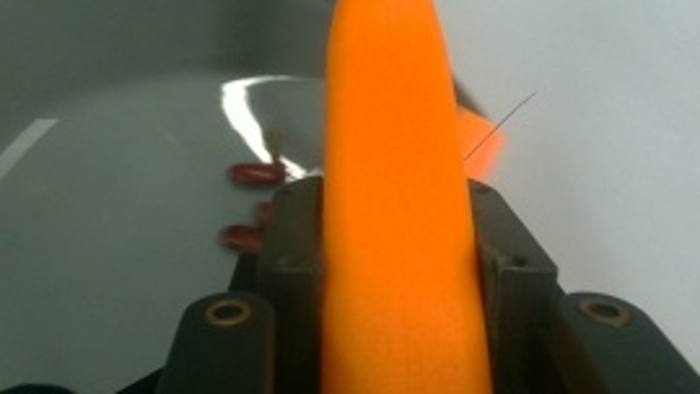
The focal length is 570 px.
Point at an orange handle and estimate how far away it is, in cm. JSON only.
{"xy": [405, 384], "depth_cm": 7.3}
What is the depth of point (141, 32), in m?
0.189
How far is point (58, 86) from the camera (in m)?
0.193
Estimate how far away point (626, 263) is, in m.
0.161
